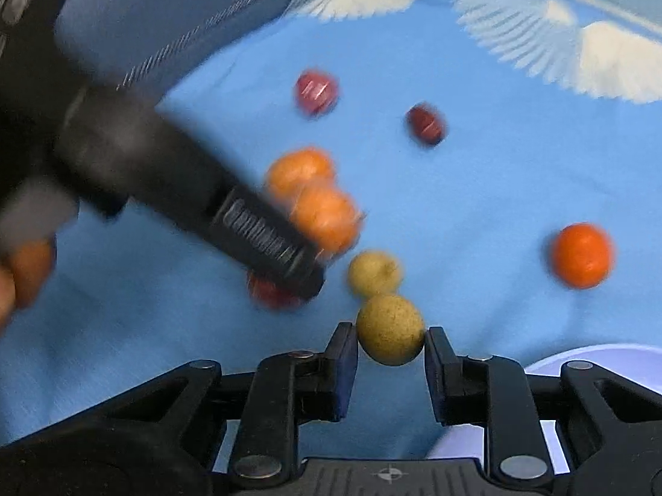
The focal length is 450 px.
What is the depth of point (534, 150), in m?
0.307
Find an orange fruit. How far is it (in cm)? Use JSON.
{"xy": [581, 252], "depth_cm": 23.4}
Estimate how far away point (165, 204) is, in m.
0.100
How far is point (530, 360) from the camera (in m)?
0.214
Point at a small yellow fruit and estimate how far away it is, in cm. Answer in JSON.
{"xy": [390, 328], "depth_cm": 13.6}
